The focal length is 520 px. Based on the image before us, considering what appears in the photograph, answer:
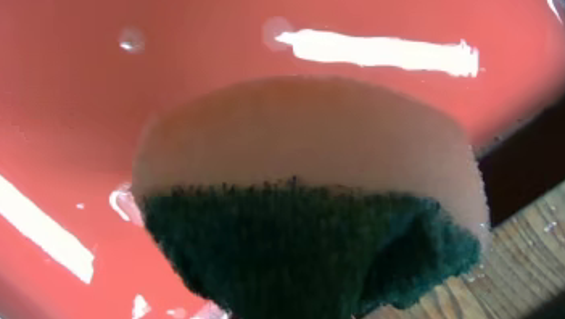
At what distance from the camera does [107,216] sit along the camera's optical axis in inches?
8.17

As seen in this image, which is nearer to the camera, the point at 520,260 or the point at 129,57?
the point at 129,57

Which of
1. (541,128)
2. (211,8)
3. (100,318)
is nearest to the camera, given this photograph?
(211,8)

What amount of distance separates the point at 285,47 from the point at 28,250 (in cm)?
12.9

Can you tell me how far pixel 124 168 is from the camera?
0.200 meters

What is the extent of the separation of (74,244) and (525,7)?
0.195 meters

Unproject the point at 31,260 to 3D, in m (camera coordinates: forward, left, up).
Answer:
(0.212, 0.100, -0.040)

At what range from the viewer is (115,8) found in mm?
176

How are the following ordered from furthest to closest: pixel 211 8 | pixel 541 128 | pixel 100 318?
pixel 100 318
pixel 541 128
pixel 211 8

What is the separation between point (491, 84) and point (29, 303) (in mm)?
206

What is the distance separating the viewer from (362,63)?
7.55 inches

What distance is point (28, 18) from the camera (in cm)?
17.4

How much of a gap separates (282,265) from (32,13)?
14.7 cm

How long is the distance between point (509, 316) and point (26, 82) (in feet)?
0.781

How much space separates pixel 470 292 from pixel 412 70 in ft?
0.386

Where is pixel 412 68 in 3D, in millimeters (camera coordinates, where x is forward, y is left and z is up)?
(194, -49, 34)

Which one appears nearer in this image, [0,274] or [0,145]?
[0,145]

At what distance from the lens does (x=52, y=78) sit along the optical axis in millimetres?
183

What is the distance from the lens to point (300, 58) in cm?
18.9

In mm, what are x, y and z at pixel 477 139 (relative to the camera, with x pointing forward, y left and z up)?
(208, -78, 8)

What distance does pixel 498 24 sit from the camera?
0.190m

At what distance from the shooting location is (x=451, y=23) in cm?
18.8
